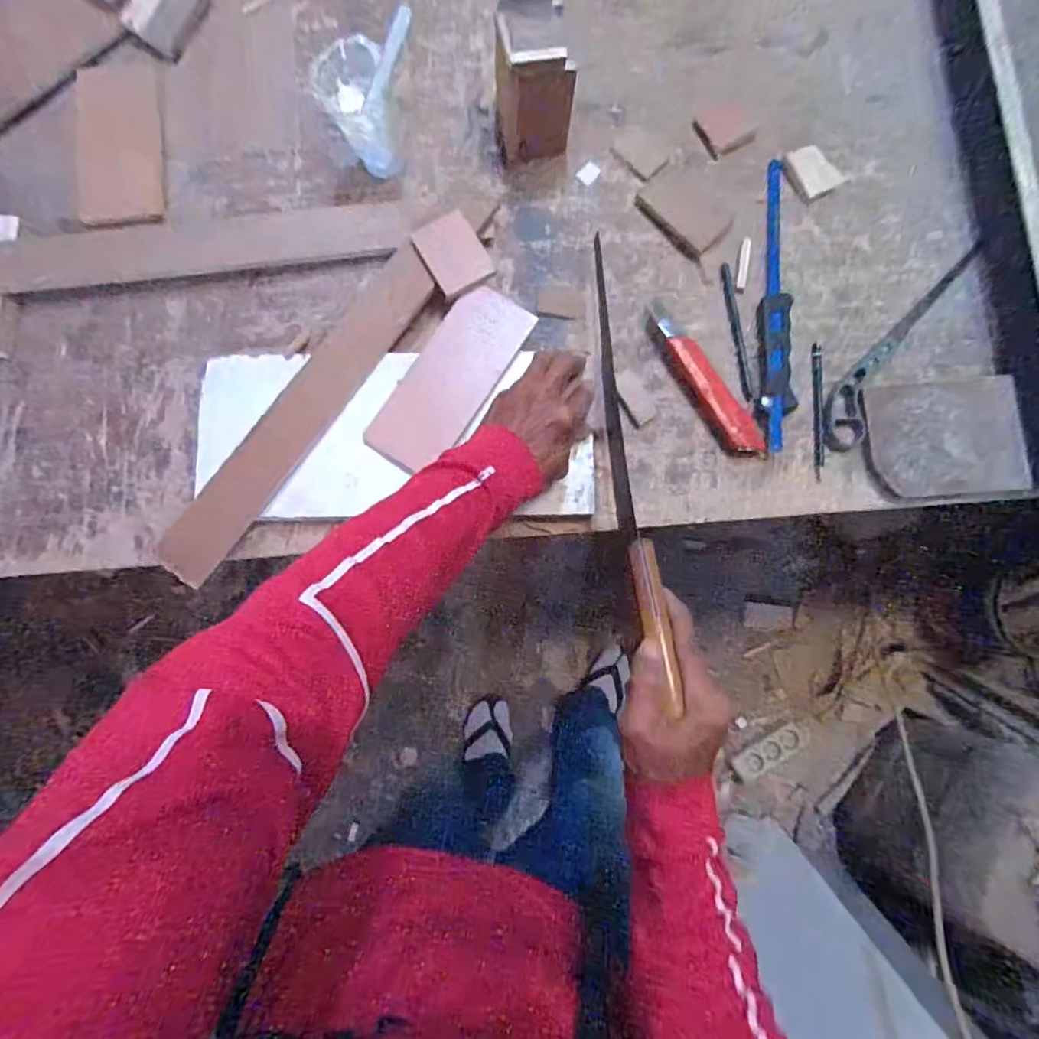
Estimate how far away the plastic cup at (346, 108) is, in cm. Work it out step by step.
Edge pixels: (354, 34), (382, 180)
Actual size across the view ≈ 14.1 cm
Apparent size = √((382 - 354)² + (180 - 34)²) = 149 px
Focal length ≈ 530 px
Depth = focal length · actual size / apparent size = 530 · 14.1 / 149 = 50.2 cm
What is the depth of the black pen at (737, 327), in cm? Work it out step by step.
Edge pixels: (723, 262), (750, 404)
Actual size across the view ≈ 13.9 cm
Apparent size = √((750 - 723)² + (404 - 262)²) = 145 px
Depth = focal length · actual size / apparent size = 530 · 13.9 / 145 = 50.8 cm
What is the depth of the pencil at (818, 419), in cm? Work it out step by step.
Edge pixels: (816, 343), (819, 479)
Actual size across the view ≈ 13.0 cm
Apparent size = √((819 - 816)² + (479 - 343)²) = 136 px
Depth = focal length · actual size / apparent size = 530 · 13.0 / 136 = 50.7 cm
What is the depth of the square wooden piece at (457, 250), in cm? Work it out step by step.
Edge pixels: (432, 220), (473, 287)
Actual size across the view ≈ 7.3 cm
Apparent size = √((473 - 432)² + (287 - 220)²) = 79 px
Depth = focal length · actual size / apparent size = 530 · 7.3 / 79 = 49.0 cm
